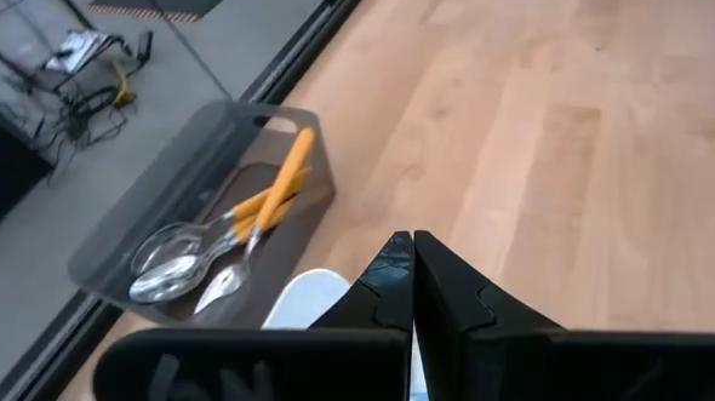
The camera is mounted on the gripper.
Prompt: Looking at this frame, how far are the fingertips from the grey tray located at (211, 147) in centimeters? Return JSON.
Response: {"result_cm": 34.1}

